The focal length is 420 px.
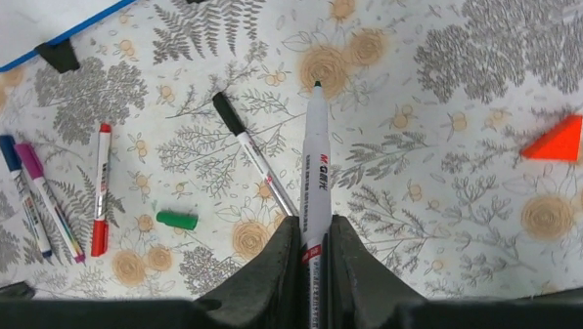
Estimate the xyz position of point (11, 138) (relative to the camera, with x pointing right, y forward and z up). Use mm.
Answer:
(-299, 470, 28)

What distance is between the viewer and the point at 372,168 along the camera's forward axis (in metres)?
0.365

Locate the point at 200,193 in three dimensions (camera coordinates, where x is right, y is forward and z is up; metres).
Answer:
(-0.088, 0.418, -0.029)

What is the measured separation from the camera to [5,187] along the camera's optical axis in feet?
1.602

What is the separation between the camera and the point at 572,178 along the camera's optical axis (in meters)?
0.319

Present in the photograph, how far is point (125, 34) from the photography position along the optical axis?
415mm

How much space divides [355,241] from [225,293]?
4.5cm

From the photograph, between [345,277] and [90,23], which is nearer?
[345,277]

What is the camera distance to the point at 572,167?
318mm

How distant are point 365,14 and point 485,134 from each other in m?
0.139

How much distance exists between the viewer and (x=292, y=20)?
36.6 centimetres

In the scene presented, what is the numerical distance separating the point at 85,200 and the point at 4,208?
0.112 m

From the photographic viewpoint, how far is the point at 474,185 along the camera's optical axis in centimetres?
34.2

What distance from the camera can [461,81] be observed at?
1.093ft

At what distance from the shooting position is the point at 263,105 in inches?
15.17

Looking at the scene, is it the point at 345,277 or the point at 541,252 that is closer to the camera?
the point at 345,277

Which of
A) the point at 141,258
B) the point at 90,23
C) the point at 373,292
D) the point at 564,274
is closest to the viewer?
the point at 373,292

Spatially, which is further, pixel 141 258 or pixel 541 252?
pixel 141 258

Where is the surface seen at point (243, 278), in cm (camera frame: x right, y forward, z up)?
(-1.0, 9.1, -2.5)

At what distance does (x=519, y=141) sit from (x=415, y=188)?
3.59 inches

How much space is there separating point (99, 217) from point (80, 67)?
15.2 cm

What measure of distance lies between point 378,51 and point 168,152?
22.0cm

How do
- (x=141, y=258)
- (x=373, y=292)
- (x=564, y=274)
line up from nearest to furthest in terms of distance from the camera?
(x=373, y=292)
(x=564, y=274)
(x=141, y=258)
